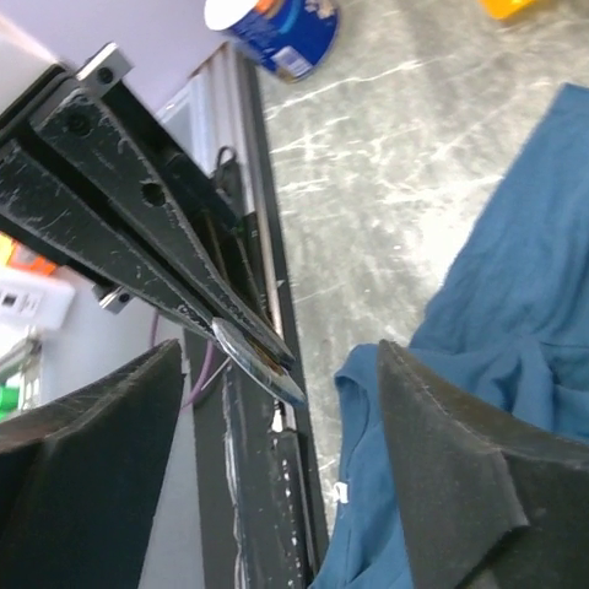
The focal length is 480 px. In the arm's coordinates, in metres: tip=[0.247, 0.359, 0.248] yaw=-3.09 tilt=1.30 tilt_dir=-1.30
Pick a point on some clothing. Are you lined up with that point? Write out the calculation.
Clothing: at (549, 322)
Where the gripper would land if lowered straight down: (512, 414)
Offset right in the image ≈ 0.038 m
Offset up in the image ≈ 0.049 m
Image right, in the arm's axes = (cos(yaw), sin(yaw)) = (cos(-3.09), sin(-3.09)) = (-0.999, -0.052)
Image up, in the arm's axes = (-sin(yaw), cos(yaw)) = (0.052, -0.999)
Move = offset right × image right + offset up × image up = 0.038 × (-0.999, -0.052) + 0.049 × (0.052, -0.999) = (-0.035, -0.051) m
New position = tip + move = (0.247, 0.359) + (-0.035, -0.051) = (0.212, 0.308) m
Distance to move = √((-0.035)² + (-0.051)²) = 0.062 m
Lined up (within 0.02 m)? 0.062 ≥ 0.02, so no
